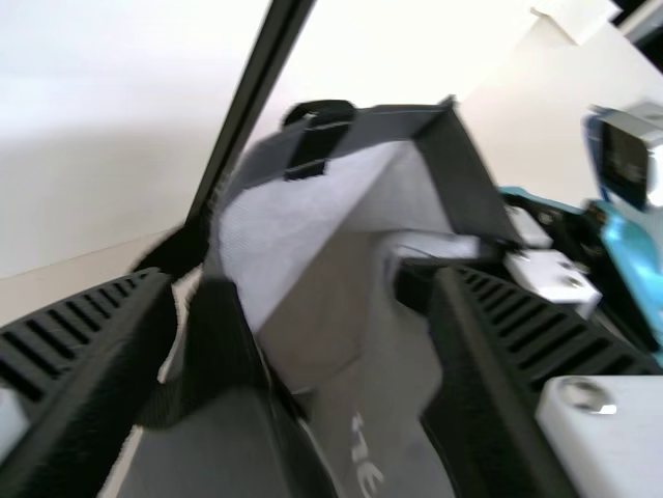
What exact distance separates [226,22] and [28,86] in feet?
0.44

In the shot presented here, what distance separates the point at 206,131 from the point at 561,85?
54.5 centimetres

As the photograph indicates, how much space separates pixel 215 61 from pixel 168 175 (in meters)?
0.14

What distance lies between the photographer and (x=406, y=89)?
55.9cm

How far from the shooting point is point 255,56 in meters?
0.34

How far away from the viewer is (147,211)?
0.43 meters

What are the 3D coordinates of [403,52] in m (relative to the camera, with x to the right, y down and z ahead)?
(0.084, -0.221, 0.468)

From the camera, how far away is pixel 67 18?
8.90 inches

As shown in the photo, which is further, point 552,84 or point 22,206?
point 552,84

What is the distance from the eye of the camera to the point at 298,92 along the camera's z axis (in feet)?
1.36

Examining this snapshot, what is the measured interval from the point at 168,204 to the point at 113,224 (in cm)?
6.0

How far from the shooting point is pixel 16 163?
0.932 feet

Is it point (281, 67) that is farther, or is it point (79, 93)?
point (281, 67)

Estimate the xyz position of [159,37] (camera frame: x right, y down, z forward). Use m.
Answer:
(-0.116, -0.138, 0.270)

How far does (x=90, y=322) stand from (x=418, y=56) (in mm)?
501

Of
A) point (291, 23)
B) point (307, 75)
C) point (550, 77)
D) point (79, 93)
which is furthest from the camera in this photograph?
point (550, 77)

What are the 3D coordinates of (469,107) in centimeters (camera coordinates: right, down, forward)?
(25.0, -24.4, 72.8)

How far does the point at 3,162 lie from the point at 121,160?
84mm

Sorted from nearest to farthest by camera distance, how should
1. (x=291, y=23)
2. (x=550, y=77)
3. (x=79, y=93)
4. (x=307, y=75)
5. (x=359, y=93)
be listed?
(x=79, y=93) < (x=291, y=23) < (x=307, y=75) < (x=359, y=93) < (x=550, y=77)

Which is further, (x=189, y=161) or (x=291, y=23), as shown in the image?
(x=189, y=161)

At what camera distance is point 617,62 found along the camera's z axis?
1.848 feet

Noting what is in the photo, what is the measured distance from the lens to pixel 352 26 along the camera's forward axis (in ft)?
1.23

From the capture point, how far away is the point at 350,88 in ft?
1.54
